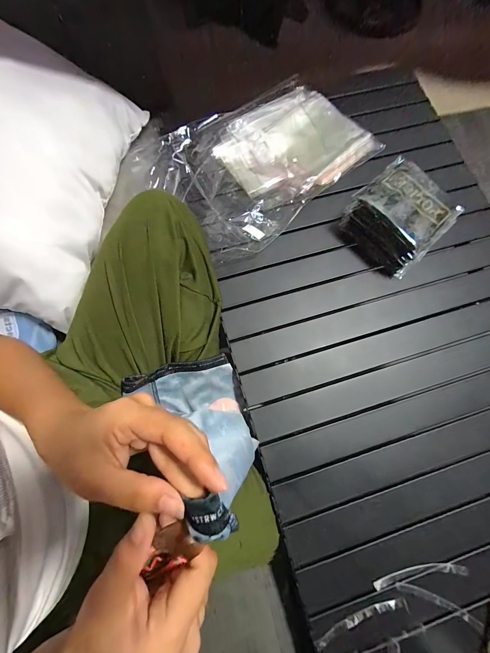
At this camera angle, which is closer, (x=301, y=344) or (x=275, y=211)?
(x=301, y=344)

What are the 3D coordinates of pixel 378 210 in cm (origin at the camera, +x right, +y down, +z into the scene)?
(22.1, -19.2, 43.0)

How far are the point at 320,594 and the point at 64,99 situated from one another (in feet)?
2.80

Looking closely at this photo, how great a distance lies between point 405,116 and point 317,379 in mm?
620

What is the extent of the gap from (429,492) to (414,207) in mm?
455

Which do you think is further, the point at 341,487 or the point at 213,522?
the point at 341,487

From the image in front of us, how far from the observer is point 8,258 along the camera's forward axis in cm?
36.1

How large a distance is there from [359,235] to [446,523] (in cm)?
48.1

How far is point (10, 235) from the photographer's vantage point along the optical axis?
1.181 feet

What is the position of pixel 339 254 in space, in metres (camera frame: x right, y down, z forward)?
(0.180, -0.138, 0.497)

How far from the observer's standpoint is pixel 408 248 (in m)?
0.44

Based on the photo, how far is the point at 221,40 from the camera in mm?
584

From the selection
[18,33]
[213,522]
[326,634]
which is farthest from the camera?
[18,33]

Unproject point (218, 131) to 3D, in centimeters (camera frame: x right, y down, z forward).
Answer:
(-5.2, -38.1, 50.7)

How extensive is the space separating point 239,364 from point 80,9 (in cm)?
59.1

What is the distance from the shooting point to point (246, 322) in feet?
1.53

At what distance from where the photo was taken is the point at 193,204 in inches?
20.28

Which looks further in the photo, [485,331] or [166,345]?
[485,331]

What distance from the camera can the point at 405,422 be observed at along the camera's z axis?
0.43 m

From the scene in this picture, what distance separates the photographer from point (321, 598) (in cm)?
37.7

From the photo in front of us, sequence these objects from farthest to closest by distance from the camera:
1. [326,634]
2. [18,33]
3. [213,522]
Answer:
[18,33], [326,634], [213,522]

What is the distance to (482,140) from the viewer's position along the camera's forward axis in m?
1.10

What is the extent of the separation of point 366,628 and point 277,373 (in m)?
0.37
